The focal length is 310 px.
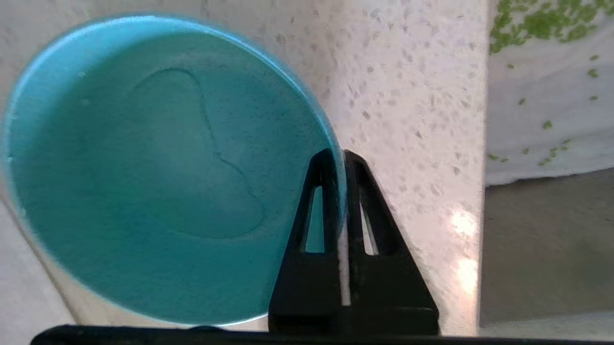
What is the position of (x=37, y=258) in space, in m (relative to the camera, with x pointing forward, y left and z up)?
(0.182, 0.161, -0.049)

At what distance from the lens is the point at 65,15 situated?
0.130 meters

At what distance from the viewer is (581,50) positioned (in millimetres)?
317

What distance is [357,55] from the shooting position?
136mm

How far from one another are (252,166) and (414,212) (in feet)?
0.276

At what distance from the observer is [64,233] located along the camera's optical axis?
4.86 inches

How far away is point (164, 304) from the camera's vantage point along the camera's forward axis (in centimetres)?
12.9

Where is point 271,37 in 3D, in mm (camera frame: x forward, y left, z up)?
(133, 16, 60)

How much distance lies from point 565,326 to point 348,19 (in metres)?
0.250

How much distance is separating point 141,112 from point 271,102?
0.058 meters

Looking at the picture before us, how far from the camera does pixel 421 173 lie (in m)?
0.149

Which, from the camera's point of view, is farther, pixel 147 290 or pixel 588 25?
pixel 588 25

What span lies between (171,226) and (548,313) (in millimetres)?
263

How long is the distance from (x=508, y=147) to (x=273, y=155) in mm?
324

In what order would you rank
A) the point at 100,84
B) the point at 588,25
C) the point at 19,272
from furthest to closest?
1. the point at 588,25
2. the point at 19,272
3. the point at 100,84

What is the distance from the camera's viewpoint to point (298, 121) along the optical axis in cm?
14.2

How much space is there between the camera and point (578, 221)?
0.300m

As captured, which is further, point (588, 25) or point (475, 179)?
point (588, 25)

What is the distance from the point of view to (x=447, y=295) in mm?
173

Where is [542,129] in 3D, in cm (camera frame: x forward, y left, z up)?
(34.6, -26.7, 5.2)

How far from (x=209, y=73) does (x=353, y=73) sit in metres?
0.063

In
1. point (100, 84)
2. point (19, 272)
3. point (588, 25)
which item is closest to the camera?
point (100, 84)

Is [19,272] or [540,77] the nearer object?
[19,272]
